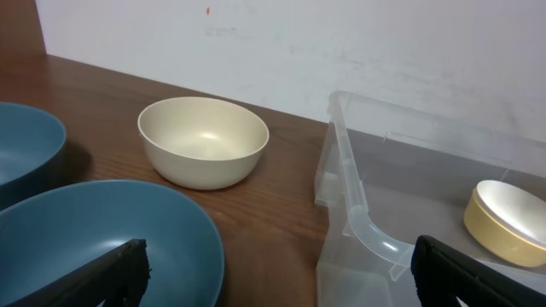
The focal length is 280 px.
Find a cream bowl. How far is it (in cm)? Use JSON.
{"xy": [206, 136], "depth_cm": 43.9}
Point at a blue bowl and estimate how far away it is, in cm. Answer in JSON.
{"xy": [66, 225], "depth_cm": 24.1}
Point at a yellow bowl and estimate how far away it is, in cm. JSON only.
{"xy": [518, 251], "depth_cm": 33.5}
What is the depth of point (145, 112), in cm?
35.9
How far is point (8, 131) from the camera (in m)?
0.325
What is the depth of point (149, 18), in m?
0.542
